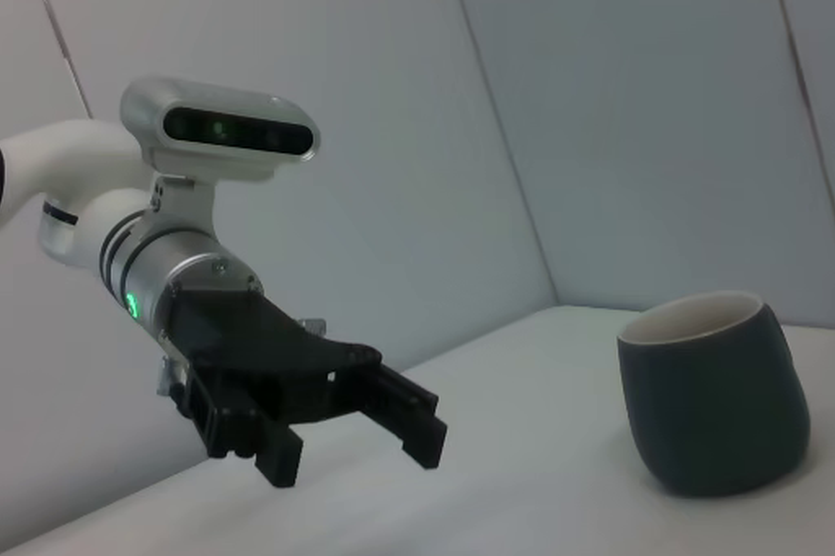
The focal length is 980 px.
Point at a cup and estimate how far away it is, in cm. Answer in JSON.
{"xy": [711, 395], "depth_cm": 50.3}
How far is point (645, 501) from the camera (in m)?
0.534
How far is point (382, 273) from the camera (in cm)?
95.6
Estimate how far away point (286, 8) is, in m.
0.911
